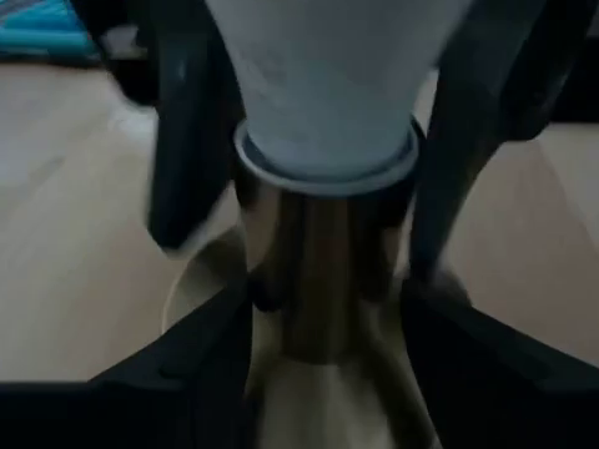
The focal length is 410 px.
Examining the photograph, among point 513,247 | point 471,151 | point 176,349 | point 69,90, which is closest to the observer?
point 176,349

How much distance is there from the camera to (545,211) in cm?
20.0

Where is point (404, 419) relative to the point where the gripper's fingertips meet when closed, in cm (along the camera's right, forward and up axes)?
(2.2, 0.2, -3.4)

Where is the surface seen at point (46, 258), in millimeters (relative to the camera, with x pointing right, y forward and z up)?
(-113, 176, -15)

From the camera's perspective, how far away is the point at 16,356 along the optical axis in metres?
0.141

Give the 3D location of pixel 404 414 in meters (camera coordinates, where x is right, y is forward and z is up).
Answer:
(0.029, 0.112, -0.053)

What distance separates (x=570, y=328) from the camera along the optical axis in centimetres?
15.0

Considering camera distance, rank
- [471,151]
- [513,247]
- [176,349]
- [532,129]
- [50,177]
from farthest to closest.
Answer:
[50,177] > [513,247] > [532,129] > [471,151] > [176,349]

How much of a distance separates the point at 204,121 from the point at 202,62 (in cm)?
1.6

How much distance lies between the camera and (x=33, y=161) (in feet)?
0.772

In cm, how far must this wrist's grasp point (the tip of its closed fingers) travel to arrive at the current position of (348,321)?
1.2

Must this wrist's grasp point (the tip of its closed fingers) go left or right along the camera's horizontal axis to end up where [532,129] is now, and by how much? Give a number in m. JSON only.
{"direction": "right", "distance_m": 0.066}

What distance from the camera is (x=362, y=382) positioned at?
0.113 metres

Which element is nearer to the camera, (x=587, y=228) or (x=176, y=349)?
(x=176, y=349)

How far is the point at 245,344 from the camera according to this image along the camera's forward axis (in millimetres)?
92

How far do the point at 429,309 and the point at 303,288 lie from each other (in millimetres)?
28

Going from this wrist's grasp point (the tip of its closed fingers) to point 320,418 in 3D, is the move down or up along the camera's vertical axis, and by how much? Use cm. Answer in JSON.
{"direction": "down", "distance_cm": 3.2}

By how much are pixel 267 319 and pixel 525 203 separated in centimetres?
16.1

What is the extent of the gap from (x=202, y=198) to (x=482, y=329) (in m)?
0.074

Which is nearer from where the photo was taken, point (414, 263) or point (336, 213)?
point (336, 213)

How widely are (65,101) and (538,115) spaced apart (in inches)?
12.05

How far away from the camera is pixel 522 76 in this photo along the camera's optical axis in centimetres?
11.0

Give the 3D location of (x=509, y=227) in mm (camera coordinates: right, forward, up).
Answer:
(99, 192, -1)

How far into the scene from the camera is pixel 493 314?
0.155 metres

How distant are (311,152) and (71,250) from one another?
0.157 meters

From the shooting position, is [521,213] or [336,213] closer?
[336,213]

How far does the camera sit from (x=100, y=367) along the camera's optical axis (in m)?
0.138
